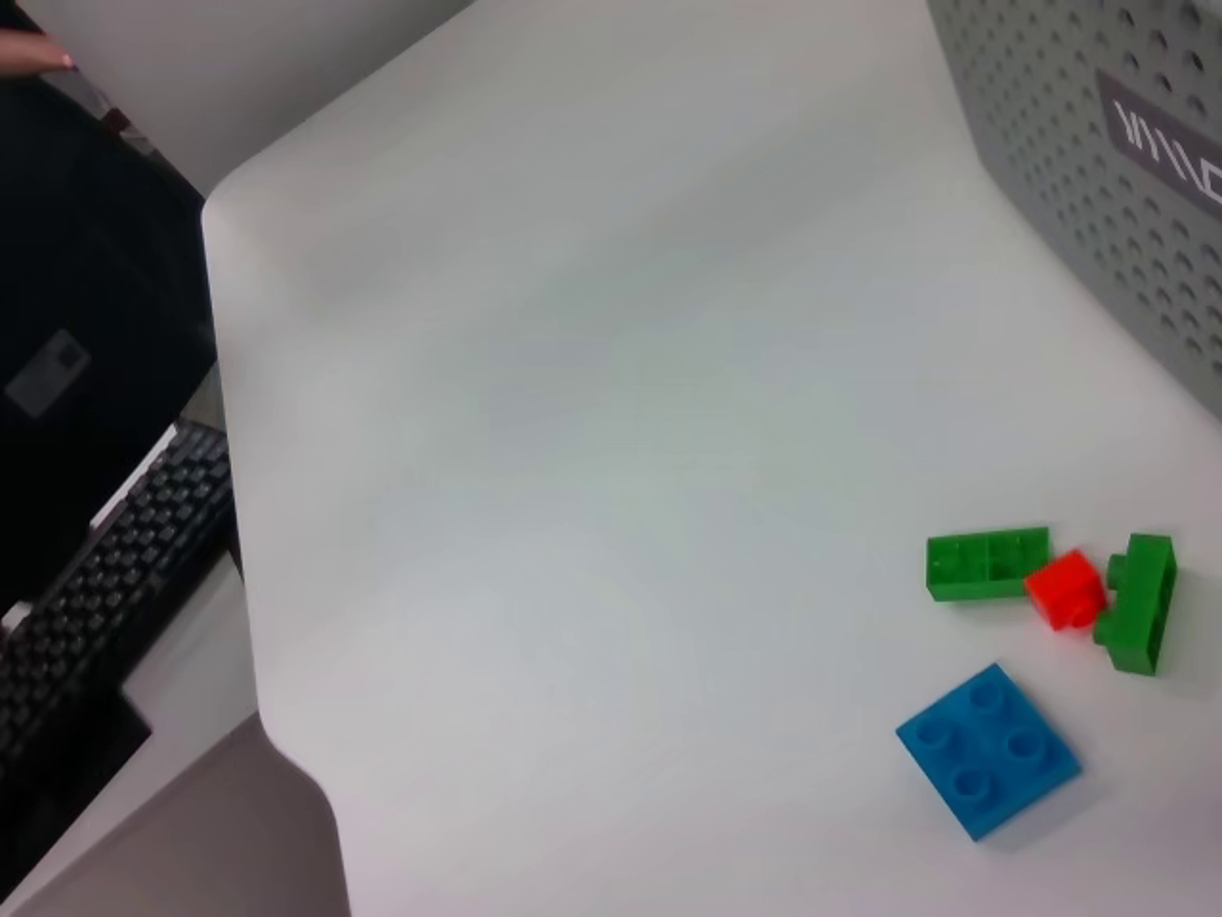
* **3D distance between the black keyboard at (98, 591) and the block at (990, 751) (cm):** 68.9
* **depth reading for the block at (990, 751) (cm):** 27.9
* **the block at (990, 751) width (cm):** 3.1
